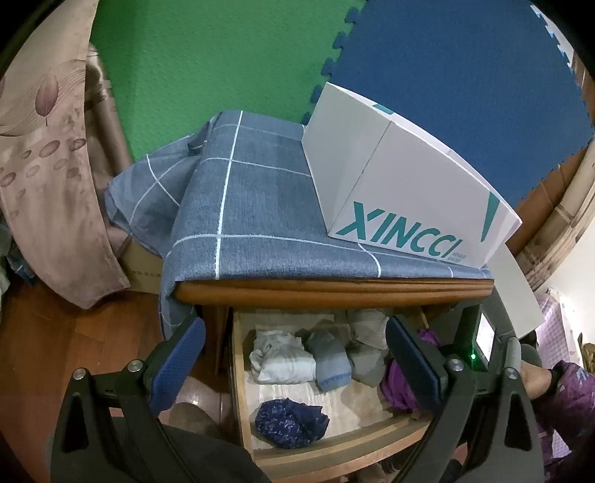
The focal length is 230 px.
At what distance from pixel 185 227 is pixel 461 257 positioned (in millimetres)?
316

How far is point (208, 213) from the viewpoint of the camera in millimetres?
178

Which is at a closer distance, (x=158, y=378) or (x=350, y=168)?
(x=158, y=378)

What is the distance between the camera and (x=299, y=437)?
0.215m

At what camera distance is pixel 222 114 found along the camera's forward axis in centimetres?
36.5

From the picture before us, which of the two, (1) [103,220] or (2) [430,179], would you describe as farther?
(1) [103,220]

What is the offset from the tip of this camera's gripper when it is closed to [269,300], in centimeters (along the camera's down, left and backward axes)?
(0.0, 2.0, -3.7)

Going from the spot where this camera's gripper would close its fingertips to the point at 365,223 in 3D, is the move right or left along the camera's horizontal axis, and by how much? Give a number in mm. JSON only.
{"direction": "right", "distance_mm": 63}

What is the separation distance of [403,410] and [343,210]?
0.370 metres

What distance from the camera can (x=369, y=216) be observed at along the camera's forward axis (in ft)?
0.634

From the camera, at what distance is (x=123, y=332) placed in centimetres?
47.8

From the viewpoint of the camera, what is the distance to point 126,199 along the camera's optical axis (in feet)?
1.210

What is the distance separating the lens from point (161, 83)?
35.0 centimetres

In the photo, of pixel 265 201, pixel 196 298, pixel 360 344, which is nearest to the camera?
pixel 196 298

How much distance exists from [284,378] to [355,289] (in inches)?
7.11

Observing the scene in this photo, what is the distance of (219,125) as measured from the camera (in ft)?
1.046

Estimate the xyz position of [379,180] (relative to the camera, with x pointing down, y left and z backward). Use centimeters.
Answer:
(-5.8, -6.6, -16.7)

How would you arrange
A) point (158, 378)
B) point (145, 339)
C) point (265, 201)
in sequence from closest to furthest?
point (158, 378) → point (265, 201) → point (145, 339)

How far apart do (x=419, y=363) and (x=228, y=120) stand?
1.351 ft

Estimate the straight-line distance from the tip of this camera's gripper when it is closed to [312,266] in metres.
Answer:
0.046

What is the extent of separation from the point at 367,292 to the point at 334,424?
0.756ft

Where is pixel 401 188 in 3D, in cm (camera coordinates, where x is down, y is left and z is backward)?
(-5.5, -8.9, -17.3)

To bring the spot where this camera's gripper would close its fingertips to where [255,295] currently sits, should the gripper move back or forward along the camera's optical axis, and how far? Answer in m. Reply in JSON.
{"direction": "forward", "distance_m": 0.032}

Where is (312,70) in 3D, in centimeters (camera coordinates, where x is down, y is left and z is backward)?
(-40.1, -3.6, -38.2)

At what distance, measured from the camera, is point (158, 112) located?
0.397 metres

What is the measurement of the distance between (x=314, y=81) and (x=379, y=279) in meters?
0.459

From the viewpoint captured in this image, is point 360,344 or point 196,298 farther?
point 360,344
